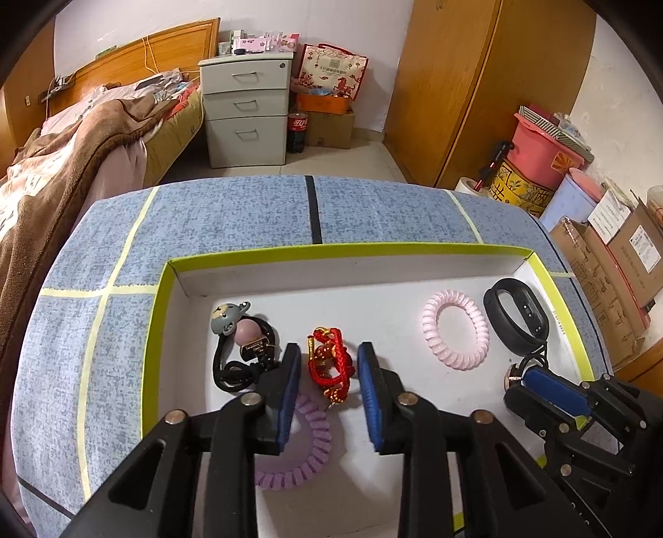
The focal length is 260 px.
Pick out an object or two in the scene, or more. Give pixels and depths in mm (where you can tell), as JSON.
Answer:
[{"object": "red knotted bracelet", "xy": [331, 364]}, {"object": "purple coil tie", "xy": [306, 447]}, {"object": "grey bear charm", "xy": [225, 320], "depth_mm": 121}, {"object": "pink coil tie", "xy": [456, 331]}]

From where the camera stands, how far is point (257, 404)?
7.4 centimetres

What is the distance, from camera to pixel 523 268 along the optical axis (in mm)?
180

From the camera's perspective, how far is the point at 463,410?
11.8 centimetres

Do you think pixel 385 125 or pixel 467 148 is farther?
pixel 385 125

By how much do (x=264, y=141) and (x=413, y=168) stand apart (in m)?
0.72

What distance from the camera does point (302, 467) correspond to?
9.2cm

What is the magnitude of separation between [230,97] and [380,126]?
39.24 inches

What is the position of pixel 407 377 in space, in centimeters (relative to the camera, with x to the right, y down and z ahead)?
(4.3, 5.0, 12.8)

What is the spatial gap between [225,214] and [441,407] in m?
0.20

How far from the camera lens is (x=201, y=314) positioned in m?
0.13

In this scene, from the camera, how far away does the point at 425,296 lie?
0.529 feet

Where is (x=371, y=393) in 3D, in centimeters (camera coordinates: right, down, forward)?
(1.6, 3.9, 8.5)

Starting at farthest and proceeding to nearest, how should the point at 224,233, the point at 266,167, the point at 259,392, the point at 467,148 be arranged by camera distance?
the point at 266,167, the point at 467,148, the point at 224,233, the point at 259,392

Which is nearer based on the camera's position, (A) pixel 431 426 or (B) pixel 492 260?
(A) pixel 431 426

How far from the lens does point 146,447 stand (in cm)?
4.8

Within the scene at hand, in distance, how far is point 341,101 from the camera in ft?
3.58

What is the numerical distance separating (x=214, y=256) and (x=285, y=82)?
1.06 m
